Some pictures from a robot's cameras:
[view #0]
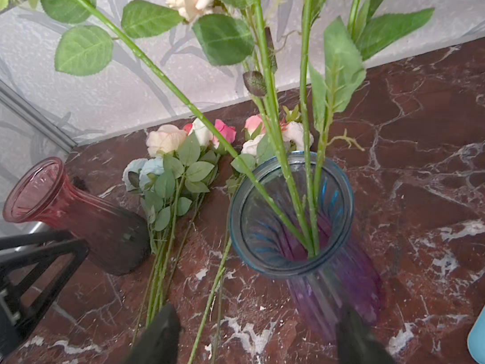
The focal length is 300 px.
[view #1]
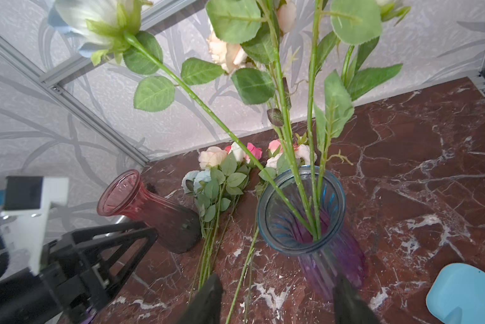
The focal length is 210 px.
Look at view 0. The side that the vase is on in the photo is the right.
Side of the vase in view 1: right.
